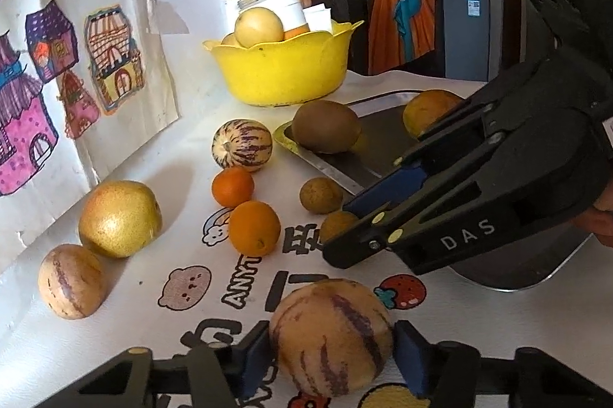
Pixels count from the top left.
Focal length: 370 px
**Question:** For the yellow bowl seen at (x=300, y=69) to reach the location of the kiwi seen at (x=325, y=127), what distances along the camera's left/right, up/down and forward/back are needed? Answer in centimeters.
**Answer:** right by 3.2, down by 10.7, back by 9.6

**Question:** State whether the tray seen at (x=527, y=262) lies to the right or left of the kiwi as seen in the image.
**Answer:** right

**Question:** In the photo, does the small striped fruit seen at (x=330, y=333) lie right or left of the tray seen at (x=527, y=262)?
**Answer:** left

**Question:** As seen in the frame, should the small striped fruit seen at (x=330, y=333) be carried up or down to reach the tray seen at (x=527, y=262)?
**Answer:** up

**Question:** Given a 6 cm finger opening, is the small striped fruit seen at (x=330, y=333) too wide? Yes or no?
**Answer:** No.

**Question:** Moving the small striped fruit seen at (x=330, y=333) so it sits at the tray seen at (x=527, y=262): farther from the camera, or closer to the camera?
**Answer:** farther

